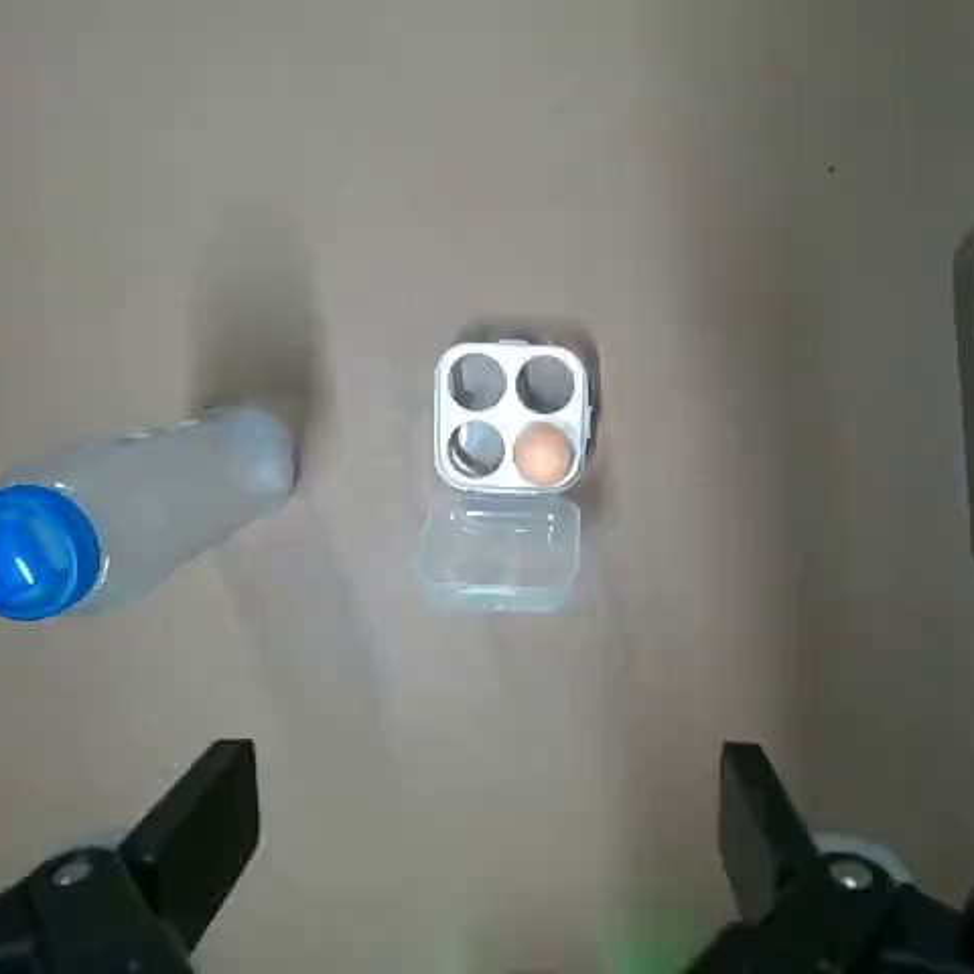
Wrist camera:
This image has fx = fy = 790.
In the gripper's frame, the egg carton at <498, 386> sits relative to its pointing line, up or down, at 3.1 in up.
In the gripper's frame, the brown egg at <542, 447> sits relative to its pointing line, up or down, at 1.4 in up.
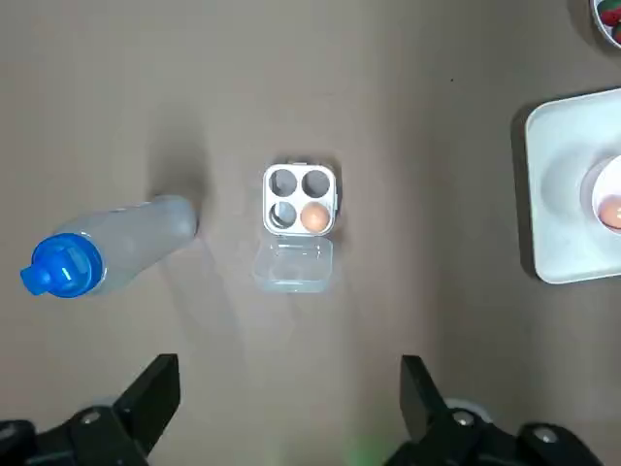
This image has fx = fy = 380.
In the gripper's frame, the brown egg at <315, 216> sits relative to its pointing line, up or down, at 1.3 in up.
In the gripper's frame, the egg carton at <292, 184> sits relative to its pointing line, up or down, at 3.1 in up.
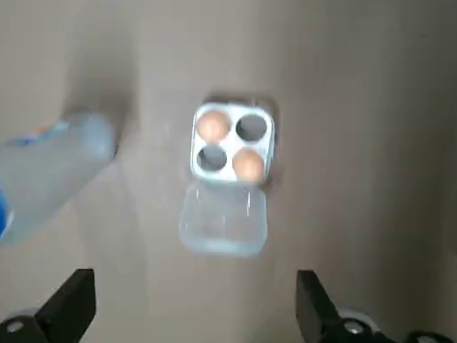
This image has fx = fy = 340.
In the gripper's frame, the egg box at <233, 141> sits relative to its pointing line, up or down, at 1.7 in up.
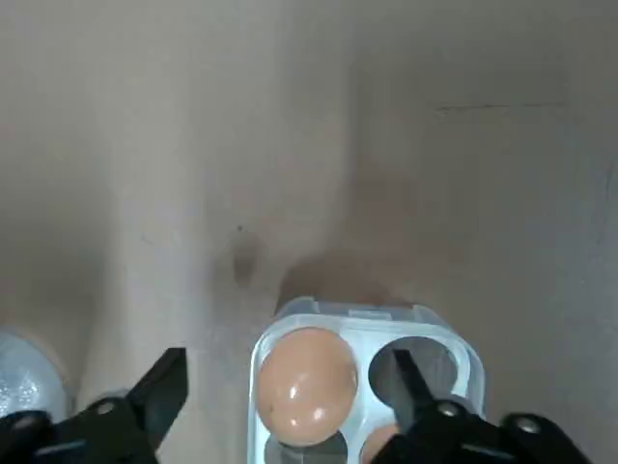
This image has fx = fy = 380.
In the gripper's frame, the egg box at <372, 329> sits relative to its pointing line, up or down, at 0.3 in up.
